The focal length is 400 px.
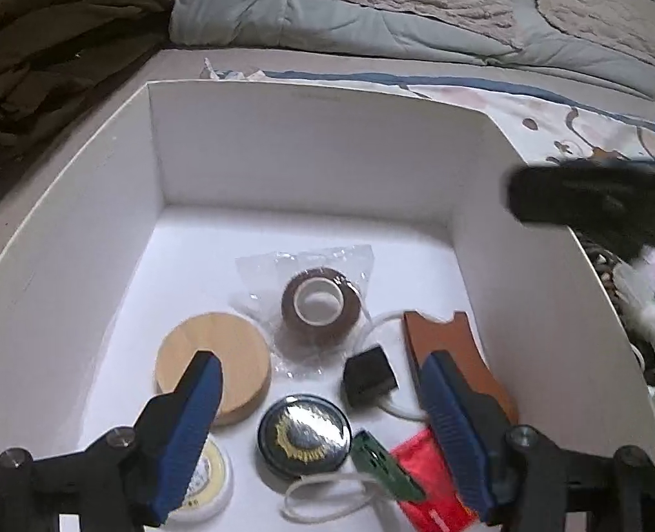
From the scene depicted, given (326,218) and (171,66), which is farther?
(171,66)

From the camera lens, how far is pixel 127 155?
24.3 centimetres

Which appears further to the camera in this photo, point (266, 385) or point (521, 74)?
point (521, 74)

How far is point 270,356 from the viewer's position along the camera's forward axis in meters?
0.229

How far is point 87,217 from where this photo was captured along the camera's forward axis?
0.651ft

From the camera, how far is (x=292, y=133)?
0.953 ft

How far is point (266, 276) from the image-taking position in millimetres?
287

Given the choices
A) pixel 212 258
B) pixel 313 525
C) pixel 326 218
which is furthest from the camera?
pixel 326 218

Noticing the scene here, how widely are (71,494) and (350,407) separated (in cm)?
18.3

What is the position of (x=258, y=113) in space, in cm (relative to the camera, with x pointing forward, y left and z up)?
(27.8, 5.1, 11.3)

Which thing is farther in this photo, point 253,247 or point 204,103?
point 253,247

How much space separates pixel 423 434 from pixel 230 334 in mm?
129

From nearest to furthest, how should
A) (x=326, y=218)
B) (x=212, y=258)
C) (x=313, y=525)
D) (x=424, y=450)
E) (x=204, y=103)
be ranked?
(x=313, y=525)
(x=424, y=450)
(x=204, y=103)
(x=212, y=258)
(x=326, y=218)

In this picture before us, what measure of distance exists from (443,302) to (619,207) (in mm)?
220

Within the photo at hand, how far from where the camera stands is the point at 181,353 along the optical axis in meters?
0.218

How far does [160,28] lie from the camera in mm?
630

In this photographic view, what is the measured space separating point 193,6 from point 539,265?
0.763m

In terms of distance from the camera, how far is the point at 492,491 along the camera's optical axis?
6.6 centimetres

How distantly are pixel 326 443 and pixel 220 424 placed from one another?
0.060 metres

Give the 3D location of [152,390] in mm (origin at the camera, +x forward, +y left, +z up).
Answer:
(216, 106, -76)

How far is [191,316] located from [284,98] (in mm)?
168

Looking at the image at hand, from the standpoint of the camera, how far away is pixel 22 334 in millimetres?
139

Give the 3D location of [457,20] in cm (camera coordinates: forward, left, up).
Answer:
(70.6, -28.4, 52.8)
